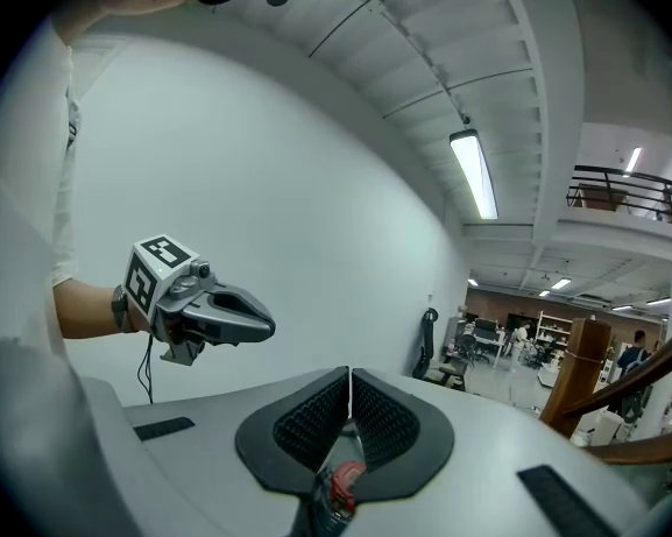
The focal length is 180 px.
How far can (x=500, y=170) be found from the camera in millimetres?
1154

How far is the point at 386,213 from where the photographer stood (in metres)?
1.25

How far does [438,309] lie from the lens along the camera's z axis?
6.741ft

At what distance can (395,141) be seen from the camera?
1.25 m

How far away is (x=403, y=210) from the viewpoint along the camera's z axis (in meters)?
1.38

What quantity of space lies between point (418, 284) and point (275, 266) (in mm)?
1390

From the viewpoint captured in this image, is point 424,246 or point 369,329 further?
point 424,246

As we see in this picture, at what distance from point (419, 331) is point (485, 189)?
5.132 feet

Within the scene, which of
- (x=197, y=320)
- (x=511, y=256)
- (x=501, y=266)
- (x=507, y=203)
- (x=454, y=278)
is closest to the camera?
(x=197, y=320)

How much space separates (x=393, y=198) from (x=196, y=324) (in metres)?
1.41

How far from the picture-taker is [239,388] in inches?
28.34

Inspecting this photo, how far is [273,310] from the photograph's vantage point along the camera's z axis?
32.46 inches

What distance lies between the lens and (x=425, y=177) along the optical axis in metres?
1.57

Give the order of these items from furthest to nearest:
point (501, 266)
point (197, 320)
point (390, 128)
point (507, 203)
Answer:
point (501, 266) > point (507, 203) > point (390, 128) > point (197, 320)

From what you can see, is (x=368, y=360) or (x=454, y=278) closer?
(x=368, y=360)

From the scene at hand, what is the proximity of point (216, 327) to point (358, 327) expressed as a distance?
1.11 meters

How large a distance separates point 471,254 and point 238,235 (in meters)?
3.77

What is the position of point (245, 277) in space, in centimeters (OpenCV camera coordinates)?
(-40.4, 3.8, 74.1)

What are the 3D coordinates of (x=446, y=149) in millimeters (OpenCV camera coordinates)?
(964, -1086, 1245)

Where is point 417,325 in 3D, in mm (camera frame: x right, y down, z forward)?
(883, 618, 1727)

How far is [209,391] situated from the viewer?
635mm

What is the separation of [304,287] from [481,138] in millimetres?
1740

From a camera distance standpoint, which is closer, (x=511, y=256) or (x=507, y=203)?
(x=507, y=203)
